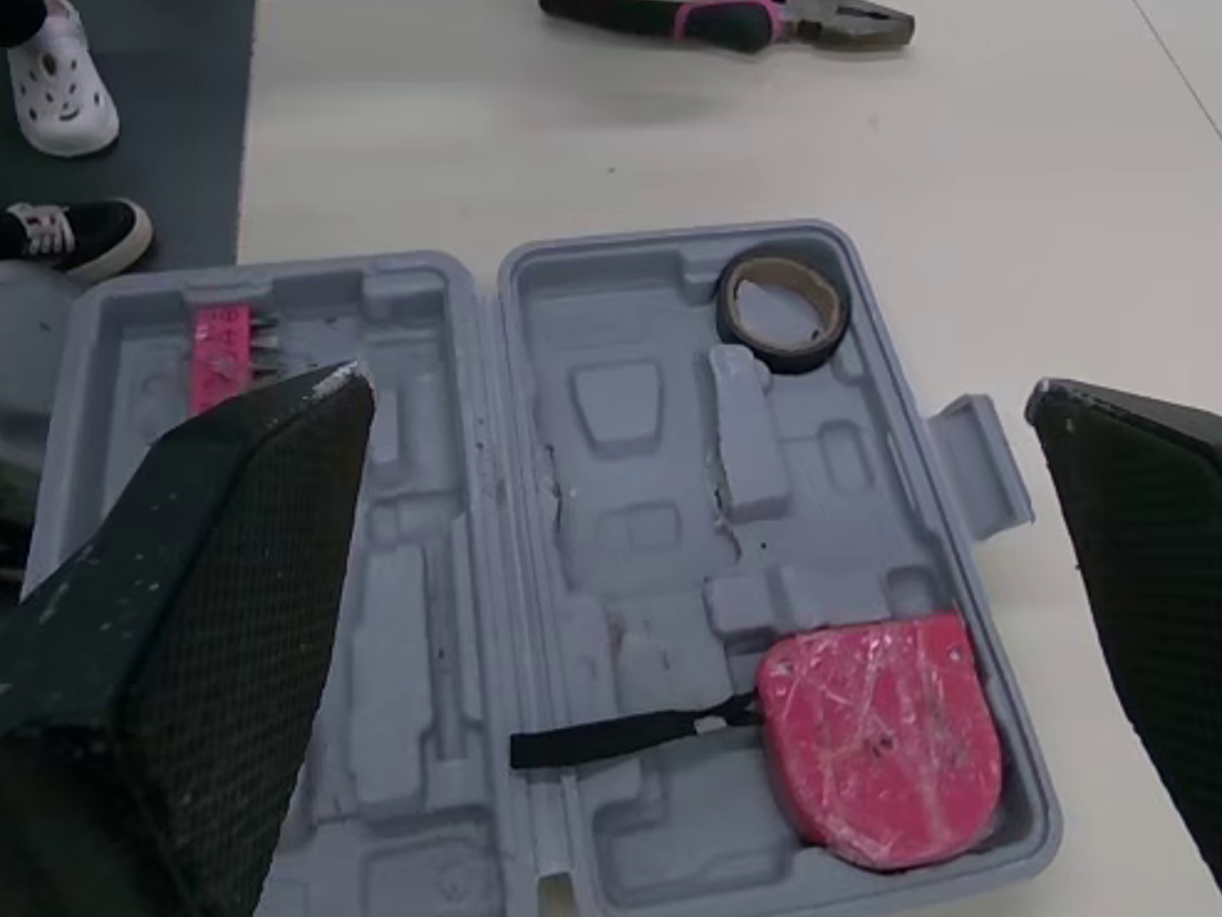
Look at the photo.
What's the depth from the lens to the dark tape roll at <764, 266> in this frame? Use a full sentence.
The dark tape roll at <764, 266> has a depth from the camera of 12.8 in.
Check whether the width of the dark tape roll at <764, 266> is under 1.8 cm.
No
